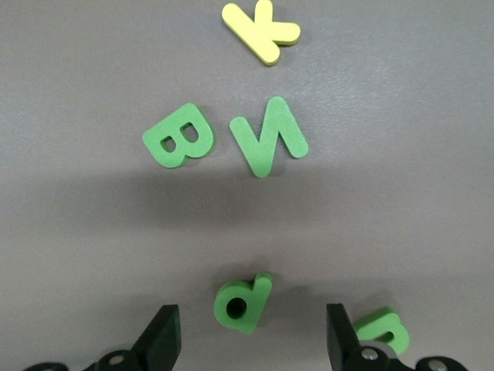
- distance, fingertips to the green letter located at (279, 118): 0.09 metres
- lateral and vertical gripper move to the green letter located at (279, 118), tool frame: 0.01 metres right, then 0.09 metres up
